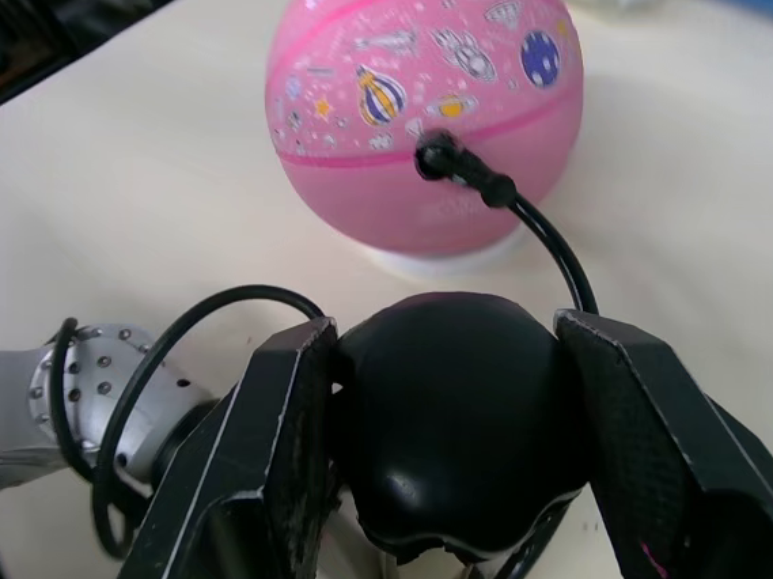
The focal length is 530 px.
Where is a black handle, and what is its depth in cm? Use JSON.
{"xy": [457, 432], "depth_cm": 7.7}
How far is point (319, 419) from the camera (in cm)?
8.4
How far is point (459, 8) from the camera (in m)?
0.239
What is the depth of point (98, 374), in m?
0.231
